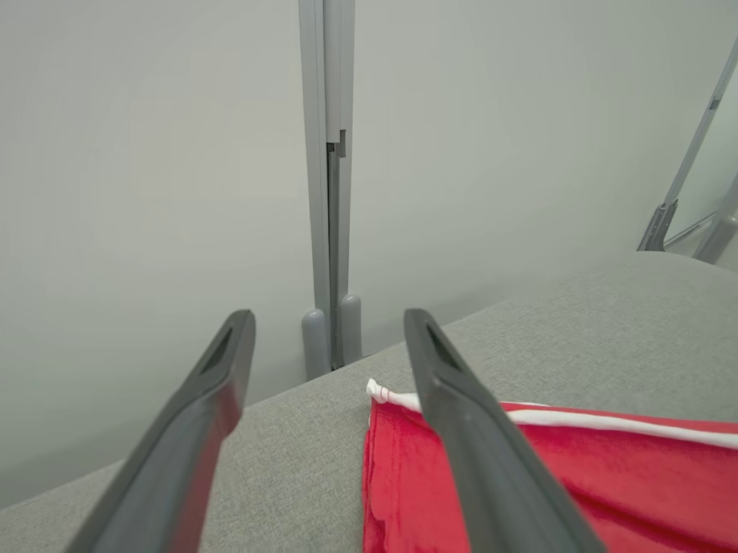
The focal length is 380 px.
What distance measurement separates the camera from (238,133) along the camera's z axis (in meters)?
0.40

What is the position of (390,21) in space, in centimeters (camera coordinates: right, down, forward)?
(2.5, -30.3, 44.2)

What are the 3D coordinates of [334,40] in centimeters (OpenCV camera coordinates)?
(-3.9, -26.9, 42.2)

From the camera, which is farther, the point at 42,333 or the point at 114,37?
the point at 42,333

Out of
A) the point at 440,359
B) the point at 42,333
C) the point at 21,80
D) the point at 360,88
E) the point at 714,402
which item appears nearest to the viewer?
the point at 440,359

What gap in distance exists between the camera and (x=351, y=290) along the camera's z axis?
621mm

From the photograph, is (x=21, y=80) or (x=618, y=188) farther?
(x=618, y=188)

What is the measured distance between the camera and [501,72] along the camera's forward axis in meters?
0.57

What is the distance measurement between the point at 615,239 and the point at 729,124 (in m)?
0.38

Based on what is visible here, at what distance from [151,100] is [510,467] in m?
0.41

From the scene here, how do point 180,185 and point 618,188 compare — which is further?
point 618,188

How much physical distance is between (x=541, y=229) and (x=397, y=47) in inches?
20.69

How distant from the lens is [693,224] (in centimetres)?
110.2

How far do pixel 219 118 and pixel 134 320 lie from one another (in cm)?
25.2

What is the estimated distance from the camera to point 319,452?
0.26 metres

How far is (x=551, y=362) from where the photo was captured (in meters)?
0.35

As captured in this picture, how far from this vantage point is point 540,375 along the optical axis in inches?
13.28

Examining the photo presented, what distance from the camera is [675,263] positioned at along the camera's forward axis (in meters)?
0.55

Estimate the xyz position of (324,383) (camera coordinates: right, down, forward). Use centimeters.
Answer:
(-3.9, 9.4, 32.9)

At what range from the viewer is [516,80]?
0.59 m

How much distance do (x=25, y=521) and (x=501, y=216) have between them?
2.458ft

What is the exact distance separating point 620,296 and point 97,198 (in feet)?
1.91

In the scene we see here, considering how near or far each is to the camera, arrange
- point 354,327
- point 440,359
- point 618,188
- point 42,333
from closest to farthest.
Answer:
point 440,359
point 42,333
point 354,327
point 618,188
